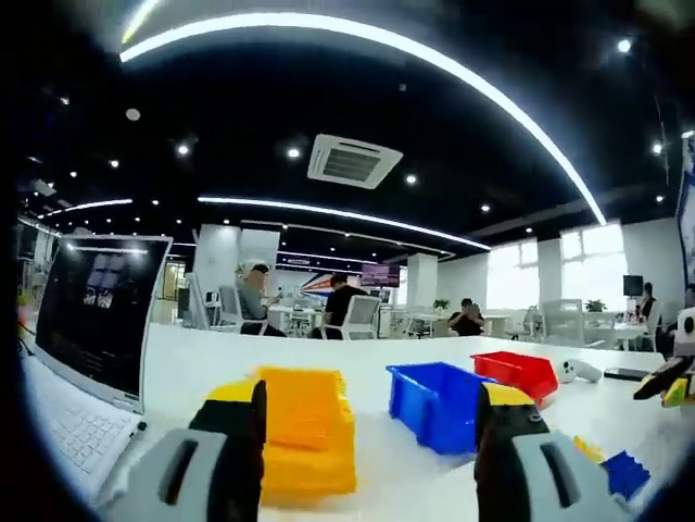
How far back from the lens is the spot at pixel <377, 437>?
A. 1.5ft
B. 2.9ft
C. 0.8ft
C
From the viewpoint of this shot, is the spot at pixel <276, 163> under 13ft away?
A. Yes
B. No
A
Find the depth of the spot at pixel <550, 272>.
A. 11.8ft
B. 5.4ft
A
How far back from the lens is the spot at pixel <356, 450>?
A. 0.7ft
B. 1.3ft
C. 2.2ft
A
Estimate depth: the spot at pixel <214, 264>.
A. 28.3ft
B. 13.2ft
B
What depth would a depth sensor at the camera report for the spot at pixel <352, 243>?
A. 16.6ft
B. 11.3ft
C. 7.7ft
A
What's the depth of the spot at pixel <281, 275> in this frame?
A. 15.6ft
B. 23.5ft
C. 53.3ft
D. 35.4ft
A
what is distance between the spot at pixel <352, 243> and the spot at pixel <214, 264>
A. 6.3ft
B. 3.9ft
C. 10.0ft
C
